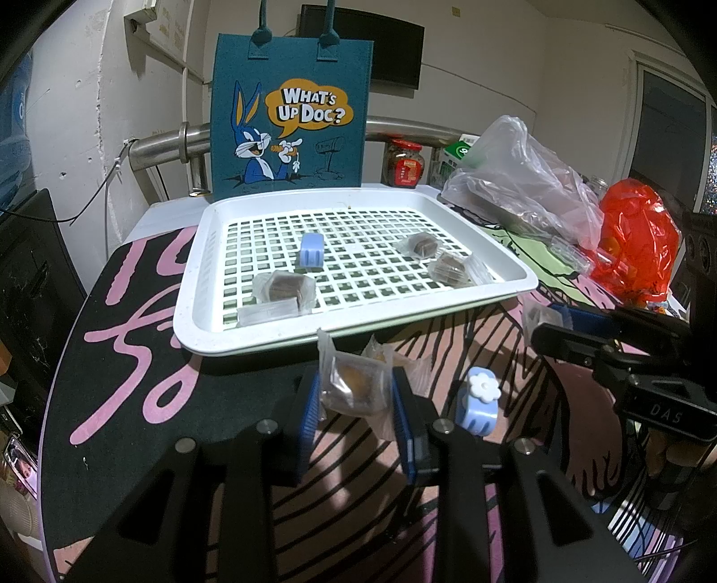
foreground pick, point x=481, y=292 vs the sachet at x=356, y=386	the sachet at x=356, y=386
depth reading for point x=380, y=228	32.4 cm
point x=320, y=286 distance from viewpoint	22.5 cm
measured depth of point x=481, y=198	42.2 cm
